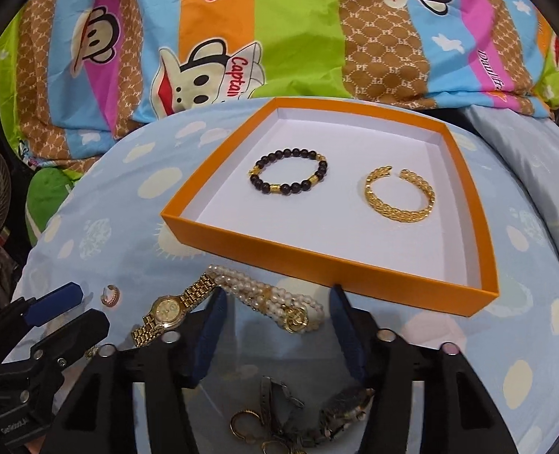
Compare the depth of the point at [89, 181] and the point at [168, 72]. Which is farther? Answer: the point at [168, 72]
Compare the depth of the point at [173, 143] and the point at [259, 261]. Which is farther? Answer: the point at [173, 143]
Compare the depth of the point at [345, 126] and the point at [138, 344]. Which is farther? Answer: the point at [345, 126]
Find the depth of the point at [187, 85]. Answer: 31.7 centimeters
